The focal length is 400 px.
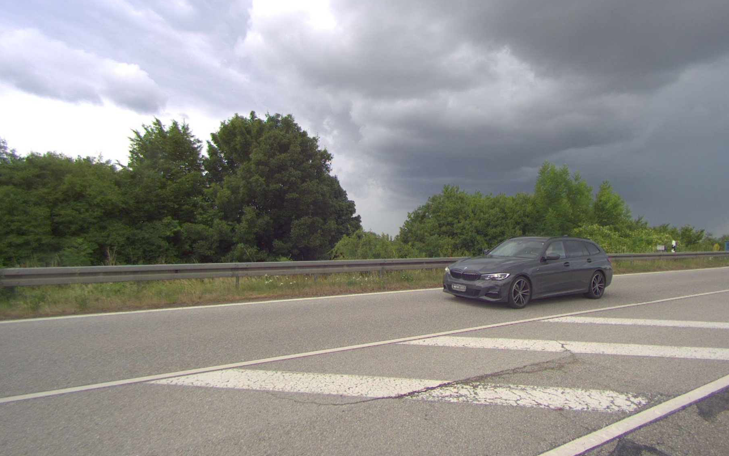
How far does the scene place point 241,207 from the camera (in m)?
19.4

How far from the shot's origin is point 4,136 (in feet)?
60.2

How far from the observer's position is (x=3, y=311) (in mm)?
6518

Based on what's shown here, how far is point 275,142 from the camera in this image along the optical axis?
1944cm

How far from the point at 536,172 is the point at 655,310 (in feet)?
49.3

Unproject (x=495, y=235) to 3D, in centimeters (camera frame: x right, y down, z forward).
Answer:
(658, 35, 1998)

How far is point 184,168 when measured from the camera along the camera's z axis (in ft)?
71.3

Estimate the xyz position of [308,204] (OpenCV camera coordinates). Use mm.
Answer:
(-2809, -1157, 19963)

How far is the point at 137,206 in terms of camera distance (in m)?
18.3

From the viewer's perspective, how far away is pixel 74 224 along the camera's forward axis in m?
15.3

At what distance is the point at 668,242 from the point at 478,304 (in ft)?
72.7

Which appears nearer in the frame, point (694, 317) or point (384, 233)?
point (694, 317)

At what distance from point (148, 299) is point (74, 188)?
12.2 metres

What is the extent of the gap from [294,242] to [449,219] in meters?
8.60

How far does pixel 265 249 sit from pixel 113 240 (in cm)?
673

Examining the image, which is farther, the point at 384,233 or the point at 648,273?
the point at 648,273

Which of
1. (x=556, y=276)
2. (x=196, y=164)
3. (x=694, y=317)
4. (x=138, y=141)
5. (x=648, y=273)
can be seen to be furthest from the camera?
(x=196, y=164)

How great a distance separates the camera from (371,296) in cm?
895

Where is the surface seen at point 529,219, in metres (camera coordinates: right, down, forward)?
(8.80, -0.45, 21.21)

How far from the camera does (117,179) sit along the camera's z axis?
57.7 feet

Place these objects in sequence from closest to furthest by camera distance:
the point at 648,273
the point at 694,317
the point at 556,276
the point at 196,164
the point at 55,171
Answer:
the point at 694,317
the point at 556,276
the point at 648,273
the point at 55,171
the point at 196,164

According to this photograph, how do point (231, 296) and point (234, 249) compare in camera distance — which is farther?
point (234, 249)

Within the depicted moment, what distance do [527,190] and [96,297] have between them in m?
21.9
